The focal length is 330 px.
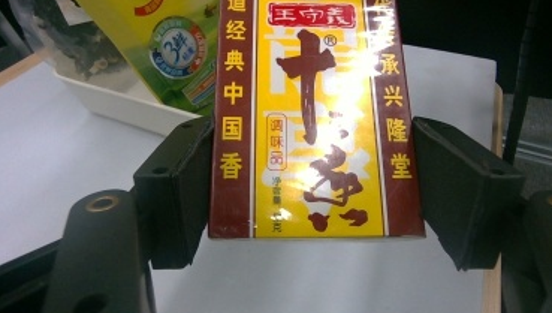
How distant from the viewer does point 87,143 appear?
1.014ft

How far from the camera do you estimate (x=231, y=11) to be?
0.10 meters

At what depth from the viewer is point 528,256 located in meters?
0.06

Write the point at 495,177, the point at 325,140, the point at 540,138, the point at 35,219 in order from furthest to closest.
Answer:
1. the point at 540,138
2. the point at 35,219
3. the point at 325,140
4. the point at 495,177

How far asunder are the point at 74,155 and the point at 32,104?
117 mm

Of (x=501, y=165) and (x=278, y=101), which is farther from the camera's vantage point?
(x=278, y=101)

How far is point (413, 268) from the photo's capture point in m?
0.20

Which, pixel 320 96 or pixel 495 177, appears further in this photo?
pixel 320 96

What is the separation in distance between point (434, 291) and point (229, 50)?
0.18 meters

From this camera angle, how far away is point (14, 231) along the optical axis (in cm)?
25.0

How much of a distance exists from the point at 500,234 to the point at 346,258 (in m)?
0.15

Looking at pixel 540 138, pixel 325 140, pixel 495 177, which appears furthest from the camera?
pixel 540 138

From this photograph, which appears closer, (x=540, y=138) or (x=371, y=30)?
(x=371, y=30)

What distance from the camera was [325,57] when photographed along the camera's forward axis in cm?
9.4

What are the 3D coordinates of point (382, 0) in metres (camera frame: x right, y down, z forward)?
(0.034, -0.049, 0.101)

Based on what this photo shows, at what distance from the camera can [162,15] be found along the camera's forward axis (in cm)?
21.5

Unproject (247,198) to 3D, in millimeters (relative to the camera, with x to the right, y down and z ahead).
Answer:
(-7, 10, 81)

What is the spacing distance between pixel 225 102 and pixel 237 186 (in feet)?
0.08

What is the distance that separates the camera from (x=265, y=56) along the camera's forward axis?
0.305 feet

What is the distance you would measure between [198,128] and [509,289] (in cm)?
7.9

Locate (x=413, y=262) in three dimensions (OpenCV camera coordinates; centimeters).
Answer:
(8.7, 6.7, 20.1)

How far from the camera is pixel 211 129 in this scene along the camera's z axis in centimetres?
8.6

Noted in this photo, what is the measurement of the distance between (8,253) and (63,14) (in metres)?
0.19
